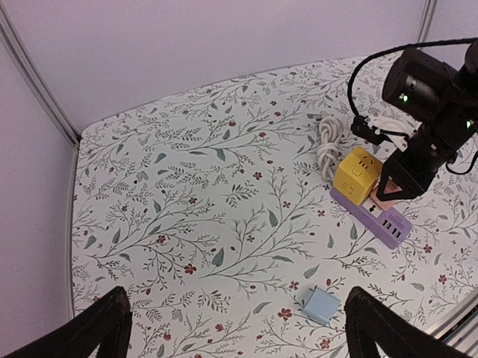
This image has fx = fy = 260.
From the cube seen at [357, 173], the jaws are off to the left as seen in the photo.
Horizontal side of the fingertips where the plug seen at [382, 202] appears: right
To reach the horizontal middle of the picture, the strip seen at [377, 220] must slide left.
